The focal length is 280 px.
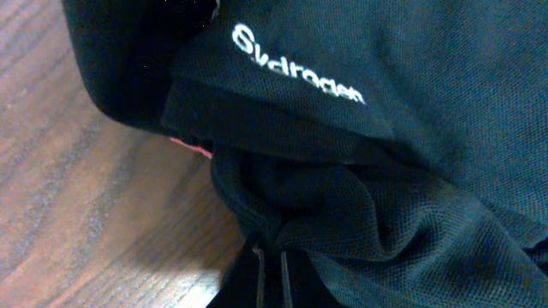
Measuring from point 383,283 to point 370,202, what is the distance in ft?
0.090

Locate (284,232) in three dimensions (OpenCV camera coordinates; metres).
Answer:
(0.004, 0.024, 0.085)

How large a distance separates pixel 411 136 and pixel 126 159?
0.112 metres

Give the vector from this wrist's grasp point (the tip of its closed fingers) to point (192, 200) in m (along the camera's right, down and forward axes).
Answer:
(-0.033, -0.015, 0.022)

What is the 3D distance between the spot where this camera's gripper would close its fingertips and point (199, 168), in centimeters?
4.8

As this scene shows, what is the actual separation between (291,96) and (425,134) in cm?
5.3

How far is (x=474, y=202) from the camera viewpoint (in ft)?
0.303

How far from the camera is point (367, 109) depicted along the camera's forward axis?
0.093 m

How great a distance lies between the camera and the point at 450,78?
3.62 inches

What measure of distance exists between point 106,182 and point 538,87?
15.9 cm

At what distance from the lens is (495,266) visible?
0.281 ft

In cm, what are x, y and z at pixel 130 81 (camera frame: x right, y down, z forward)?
(-4.6, -2.3, 9.0)

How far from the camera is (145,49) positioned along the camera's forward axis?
0.090m

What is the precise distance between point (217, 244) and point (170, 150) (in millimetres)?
44

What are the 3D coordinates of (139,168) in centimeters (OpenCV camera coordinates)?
(-5.5, 0.6, 11.5)

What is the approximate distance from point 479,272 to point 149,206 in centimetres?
12.0

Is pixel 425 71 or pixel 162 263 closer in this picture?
pixel 425 71

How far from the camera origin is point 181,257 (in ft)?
0.379

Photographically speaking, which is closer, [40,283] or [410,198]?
[410,198]

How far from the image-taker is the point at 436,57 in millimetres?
92

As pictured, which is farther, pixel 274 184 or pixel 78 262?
pixel 78 262

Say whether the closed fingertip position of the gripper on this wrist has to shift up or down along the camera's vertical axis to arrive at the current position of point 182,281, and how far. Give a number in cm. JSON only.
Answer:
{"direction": "down", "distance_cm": 1.9}

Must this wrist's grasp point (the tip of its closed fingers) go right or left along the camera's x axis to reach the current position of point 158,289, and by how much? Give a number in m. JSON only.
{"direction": "left", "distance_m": 0.046}

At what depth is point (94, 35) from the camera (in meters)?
0.074

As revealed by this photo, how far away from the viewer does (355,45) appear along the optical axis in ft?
0.306
